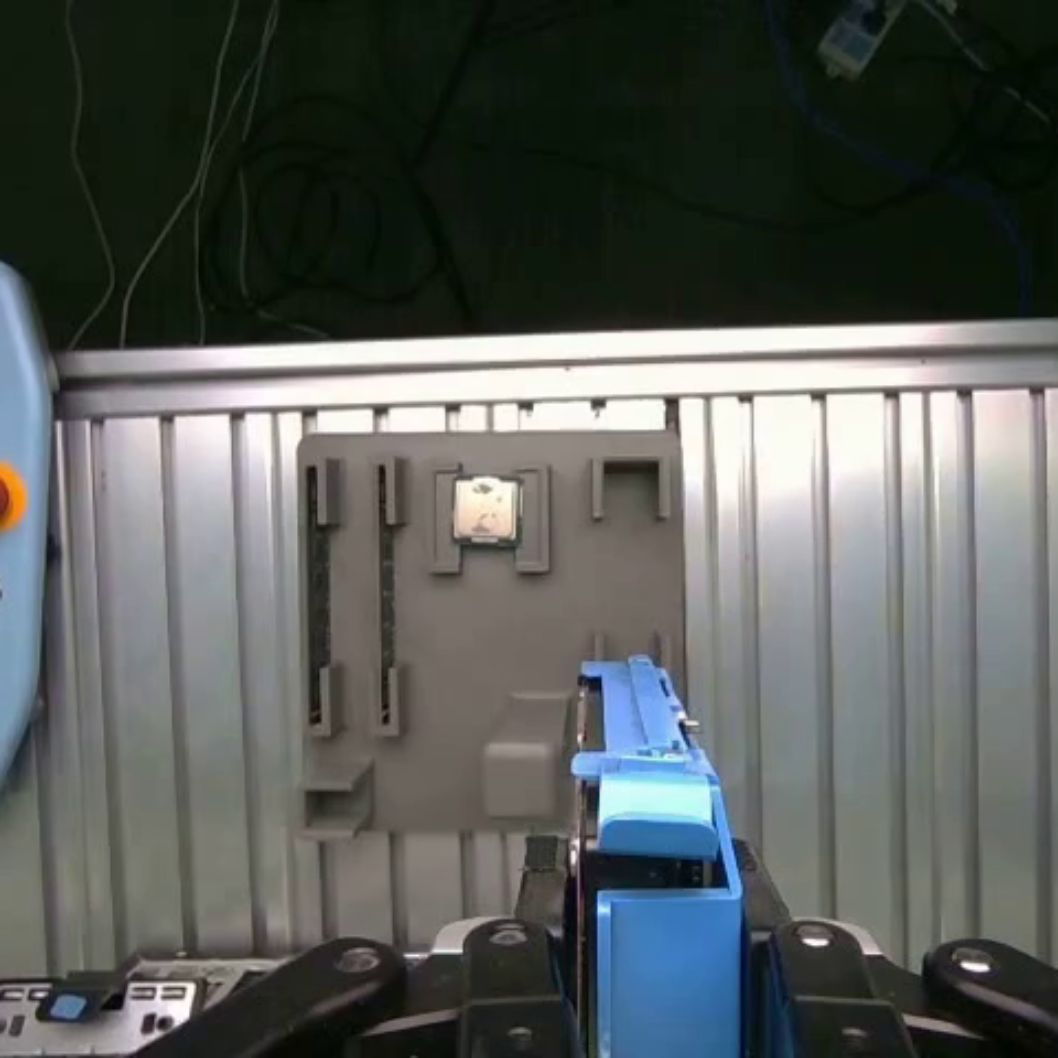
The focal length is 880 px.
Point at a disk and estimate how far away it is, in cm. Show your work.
Position in the image: (649, 763)
Opposite edges: (567, 856), (735, 856)
Span in pixels = 735 - 567 = 168 px
Real span ≈ 2.7 cm
Distance from the camera = focal length × real span / span in pixels = 880 × 2.7 / 168 = 14.1 cm
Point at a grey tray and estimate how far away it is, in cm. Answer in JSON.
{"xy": [397, 664], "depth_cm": 47.1}
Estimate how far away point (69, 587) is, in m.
0.48
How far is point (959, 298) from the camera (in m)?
1.31
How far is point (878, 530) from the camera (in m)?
0.48
